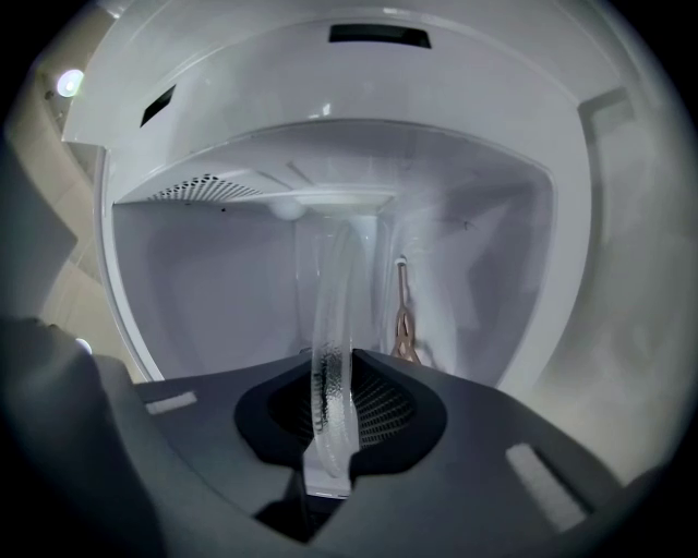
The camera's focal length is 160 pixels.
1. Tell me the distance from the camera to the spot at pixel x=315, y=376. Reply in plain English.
Depth: 8.0 centimeters.
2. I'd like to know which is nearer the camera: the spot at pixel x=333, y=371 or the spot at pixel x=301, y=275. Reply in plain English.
That's the spot at pixel x=333, y=371.
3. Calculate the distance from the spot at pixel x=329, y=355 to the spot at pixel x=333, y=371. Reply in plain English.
Somewhere around 0.9 centimeters.
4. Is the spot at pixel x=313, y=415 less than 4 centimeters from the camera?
no
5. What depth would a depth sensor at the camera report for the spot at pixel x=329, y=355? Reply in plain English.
That's 9.1 centimeters.
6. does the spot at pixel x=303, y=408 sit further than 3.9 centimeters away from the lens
yes
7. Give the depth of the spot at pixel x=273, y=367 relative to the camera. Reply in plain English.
7.3 centimeters.
